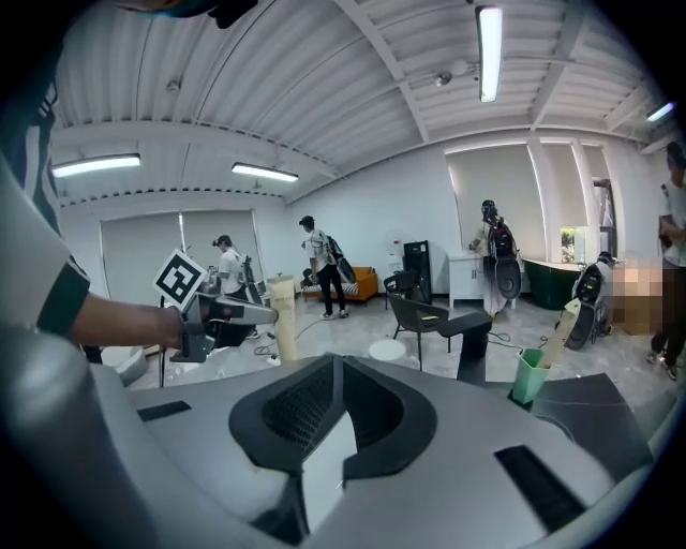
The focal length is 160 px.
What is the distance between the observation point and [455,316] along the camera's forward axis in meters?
1.88

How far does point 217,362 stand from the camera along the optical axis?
1.64 meters

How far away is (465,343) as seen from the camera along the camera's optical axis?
0.22 m

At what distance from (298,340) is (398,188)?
298.6 cm

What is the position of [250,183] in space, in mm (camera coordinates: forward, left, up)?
(2953, 1955, 1965)

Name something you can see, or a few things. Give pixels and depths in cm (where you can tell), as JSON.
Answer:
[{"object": "toothbrush", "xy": [284, 317], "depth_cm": 26.5}, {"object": "cup", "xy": [527, 380]}]

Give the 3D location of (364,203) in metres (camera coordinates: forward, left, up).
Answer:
(3.032, -0.469, 1.424)

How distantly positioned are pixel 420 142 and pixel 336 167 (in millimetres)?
1713

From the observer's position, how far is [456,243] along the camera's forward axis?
91.69 inches

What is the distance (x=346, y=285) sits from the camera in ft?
9.85

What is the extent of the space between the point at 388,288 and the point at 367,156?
2493mm

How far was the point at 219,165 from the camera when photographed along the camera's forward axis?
201.2 centimetres

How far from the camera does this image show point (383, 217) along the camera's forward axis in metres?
2.90

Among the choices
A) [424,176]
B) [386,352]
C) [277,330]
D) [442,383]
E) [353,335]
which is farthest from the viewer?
[424,176]

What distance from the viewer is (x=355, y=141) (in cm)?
221.5

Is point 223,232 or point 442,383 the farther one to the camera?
point 223,232

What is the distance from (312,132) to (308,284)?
286.0 cm

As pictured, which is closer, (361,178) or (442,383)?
(442,383)
